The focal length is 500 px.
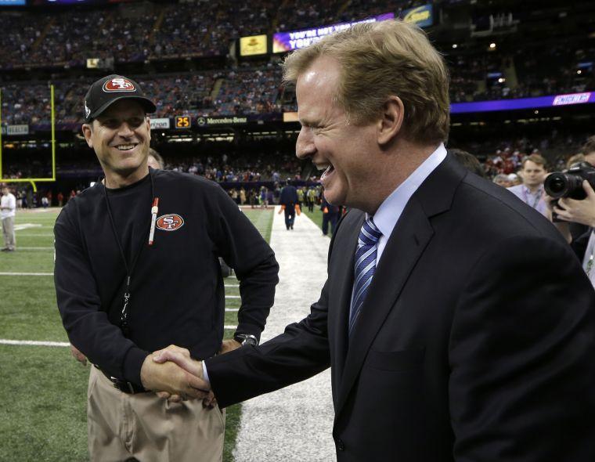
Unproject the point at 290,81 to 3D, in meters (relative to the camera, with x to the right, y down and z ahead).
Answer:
(-0.02, -0.46, 1.56)

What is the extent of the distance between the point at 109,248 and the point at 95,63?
57.2 metres

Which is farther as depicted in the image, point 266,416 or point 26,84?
point 26,84

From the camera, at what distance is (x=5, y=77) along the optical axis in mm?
56125

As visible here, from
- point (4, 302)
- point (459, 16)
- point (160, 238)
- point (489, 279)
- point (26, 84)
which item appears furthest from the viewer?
point (26, 84)

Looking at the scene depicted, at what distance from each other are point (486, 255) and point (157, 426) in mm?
1627

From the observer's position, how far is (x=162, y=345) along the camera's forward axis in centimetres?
211

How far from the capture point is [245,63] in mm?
54625

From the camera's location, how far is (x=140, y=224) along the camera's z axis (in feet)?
7.06

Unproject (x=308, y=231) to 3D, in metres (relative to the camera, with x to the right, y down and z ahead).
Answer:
(0.39, 0.01, 17.48)

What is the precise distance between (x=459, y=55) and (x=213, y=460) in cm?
4668

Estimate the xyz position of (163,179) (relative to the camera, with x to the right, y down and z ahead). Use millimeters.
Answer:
(-615, -235, 2301)

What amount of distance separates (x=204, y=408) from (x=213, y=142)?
49.5 meters

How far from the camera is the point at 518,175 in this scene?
26.7 feet

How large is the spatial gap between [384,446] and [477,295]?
0.44 meters

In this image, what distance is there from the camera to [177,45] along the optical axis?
54156mm

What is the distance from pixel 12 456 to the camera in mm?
3330

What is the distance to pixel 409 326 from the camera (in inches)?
44.4

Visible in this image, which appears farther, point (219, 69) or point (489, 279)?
point (219, 69)

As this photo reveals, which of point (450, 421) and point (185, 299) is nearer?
point (450, 421)

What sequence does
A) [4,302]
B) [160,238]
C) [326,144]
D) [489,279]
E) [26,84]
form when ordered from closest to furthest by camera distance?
1. [489,279]
2. [326,144]
3. [160,238]
4. [4,302]
5. [26,84]

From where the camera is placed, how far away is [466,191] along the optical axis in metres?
1.20

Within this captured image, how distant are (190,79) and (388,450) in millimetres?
54855
